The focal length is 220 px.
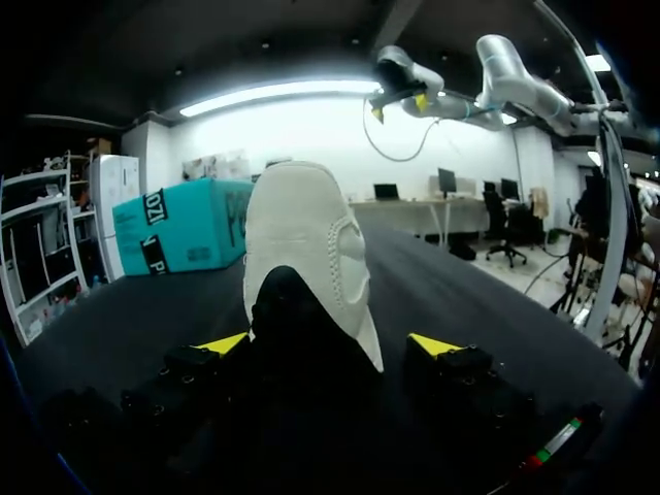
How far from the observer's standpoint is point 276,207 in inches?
3.86

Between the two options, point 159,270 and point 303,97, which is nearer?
point 159,270

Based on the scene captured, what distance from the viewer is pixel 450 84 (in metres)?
2.334

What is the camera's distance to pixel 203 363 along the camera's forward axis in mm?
59

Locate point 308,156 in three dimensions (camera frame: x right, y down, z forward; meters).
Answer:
(-0.315, -1.407, 2.941)

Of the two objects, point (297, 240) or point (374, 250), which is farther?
point (374, 250)

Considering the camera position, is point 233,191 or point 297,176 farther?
point 233,191

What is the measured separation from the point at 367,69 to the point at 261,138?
1901 millimetres

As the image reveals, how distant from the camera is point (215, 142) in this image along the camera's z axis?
2807mm

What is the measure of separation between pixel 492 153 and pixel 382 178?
2.493 metres

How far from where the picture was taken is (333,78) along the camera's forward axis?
2250 mm

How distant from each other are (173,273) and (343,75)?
10.349 feet

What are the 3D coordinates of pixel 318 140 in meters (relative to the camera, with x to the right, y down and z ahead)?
(-0.182, -1.647, 2.898)

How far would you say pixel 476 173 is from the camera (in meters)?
3.106

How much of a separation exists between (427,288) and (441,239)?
10.578 ft

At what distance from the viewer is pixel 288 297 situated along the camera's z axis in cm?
9.1

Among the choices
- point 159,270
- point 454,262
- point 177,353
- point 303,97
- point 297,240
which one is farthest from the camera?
point 303,97

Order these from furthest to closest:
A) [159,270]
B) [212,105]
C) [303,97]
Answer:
1. [303,97]
2. [212,105]
3. [159,270]

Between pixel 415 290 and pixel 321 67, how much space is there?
3.266 meters

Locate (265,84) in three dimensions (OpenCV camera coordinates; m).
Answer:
(-0.879, -2.287, 2.197)

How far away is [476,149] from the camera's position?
300.1 cm

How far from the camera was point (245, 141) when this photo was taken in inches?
111.62

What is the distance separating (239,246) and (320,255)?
1.223 feet
